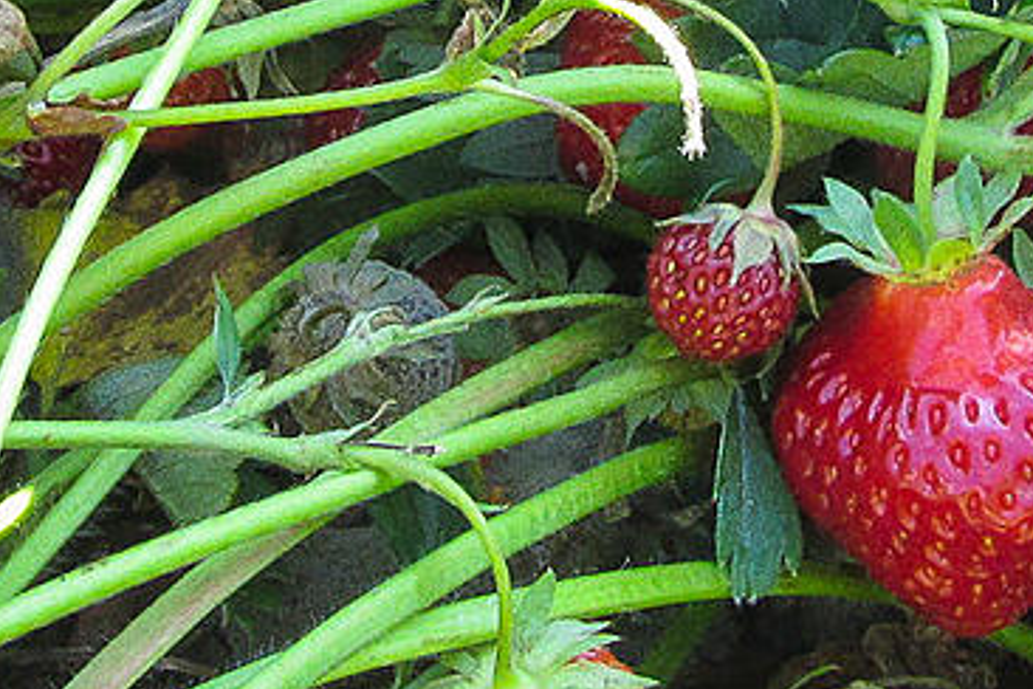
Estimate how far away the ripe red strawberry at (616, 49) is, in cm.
28.6
